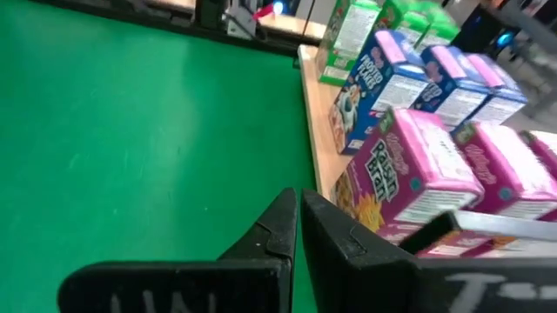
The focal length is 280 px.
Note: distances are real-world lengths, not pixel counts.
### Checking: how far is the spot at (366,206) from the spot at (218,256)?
14.6 cm

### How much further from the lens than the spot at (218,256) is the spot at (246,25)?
24.8 cm

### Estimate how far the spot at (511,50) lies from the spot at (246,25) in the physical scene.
358.4 cm

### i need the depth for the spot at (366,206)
22.2 cm

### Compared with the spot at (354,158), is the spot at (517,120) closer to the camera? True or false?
False

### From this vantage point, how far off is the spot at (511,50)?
292.3 cm

